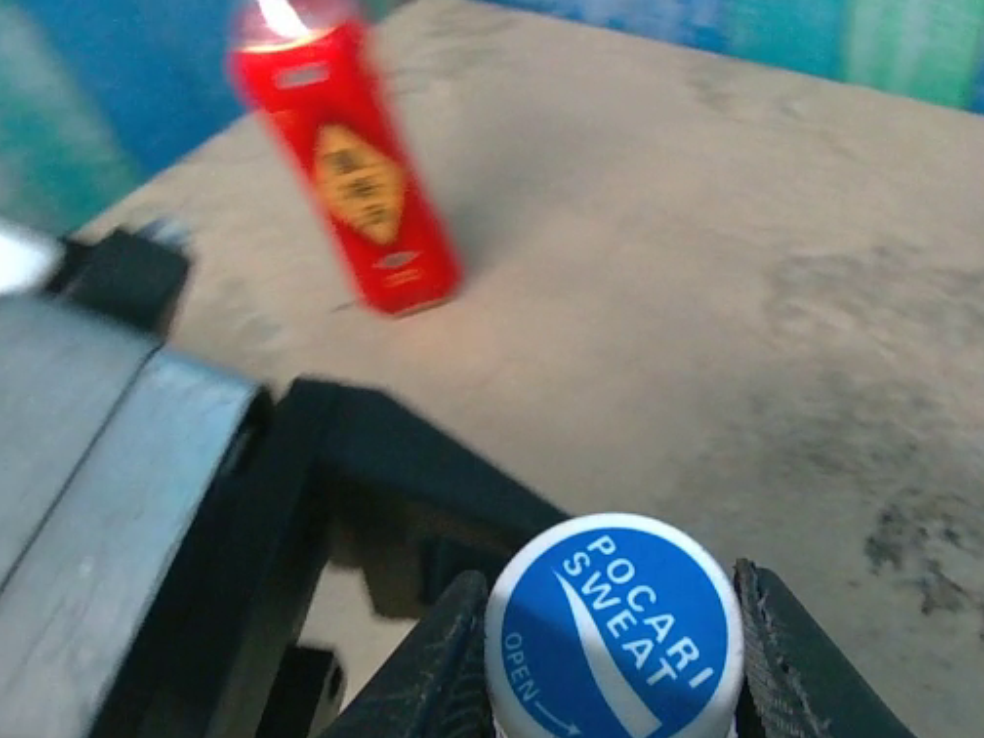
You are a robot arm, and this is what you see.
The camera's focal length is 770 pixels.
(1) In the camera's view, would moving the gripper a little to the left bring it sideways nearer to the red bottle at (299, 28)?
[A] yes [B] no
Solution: A
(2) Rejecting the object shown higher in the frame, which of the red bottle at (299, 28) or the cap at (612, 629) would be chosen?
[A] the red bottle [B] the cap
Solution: B
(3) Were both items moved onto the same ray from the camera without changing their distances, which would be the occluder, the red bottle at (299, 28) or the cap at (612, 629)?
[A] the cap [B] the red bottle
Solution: A
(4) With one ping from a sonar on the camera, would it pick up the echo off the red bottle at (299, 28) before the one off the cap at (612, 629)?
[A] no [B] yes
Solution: A
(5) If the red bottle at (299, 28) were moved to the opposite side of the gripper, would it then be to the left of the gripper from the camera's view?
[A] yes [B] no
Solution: B
